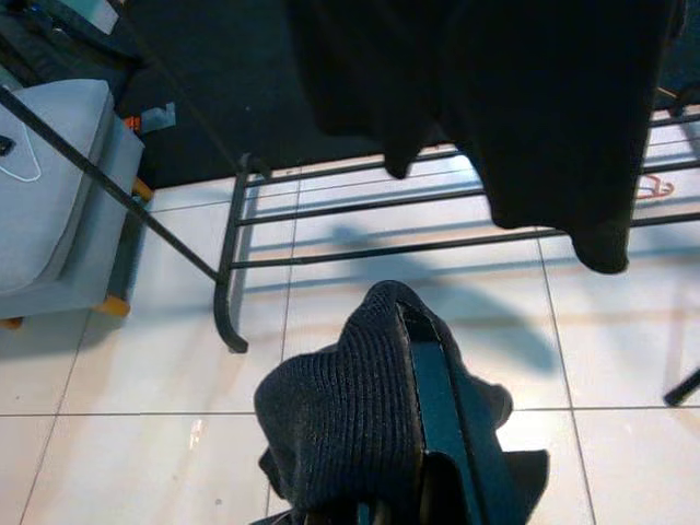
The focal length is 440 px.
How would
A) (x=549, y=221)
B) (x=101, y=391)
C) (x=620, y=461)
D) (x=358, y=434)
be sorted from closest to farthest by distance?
(x=358, y=434) < (x=549, y=221) < (x=620, y=461) < (x=101, y=391)

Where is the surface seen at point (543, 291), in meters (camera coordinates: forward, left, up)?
(0.872, -0.383, -0.072)

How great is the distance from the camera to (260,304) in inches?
40.10

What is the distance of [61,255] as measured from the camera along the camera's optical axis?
84.0 centimetres

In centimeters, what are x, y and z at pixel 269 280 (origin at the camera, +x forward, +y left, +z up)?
(104.0, 19.1, -6.0)

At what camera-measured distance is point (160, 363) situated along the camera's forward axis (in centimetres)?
101.9

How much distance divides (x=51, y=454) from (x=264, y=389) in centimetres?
116.9

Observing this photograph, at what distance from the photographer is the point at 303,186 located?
1138mm

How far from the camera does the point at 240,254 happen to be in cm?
108.4

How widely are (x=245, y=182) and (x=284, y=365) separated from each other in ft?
3.182

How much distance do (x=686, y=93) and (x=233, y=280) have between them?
1070mm

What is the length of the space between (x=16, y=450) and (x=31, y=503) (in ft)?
0.445

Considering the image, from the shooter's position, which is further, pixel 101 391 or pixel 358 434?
pixel 101 391

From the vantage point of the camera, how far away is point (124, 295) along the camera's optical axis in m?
1.132

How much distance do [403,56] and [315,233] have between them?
2.162 feet

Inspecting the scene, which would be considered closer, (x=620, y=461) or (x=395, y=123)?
(x=395, y=123)

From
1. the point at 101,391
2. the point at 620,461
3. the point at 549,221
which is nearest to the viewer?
the point at 549,221

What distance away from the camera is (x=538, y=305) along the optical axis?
0.862m

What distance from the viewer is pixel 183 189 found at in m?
1.254

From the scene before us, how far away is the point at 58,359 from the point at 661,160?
57.83 inches

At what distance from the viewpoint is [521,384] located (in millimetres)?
808

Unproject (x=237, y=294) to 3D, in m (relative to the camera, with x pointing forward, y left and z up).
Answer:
(1.046, 0.268, -0.094)

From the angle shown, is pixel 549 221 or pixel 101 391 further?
pixel 101 391
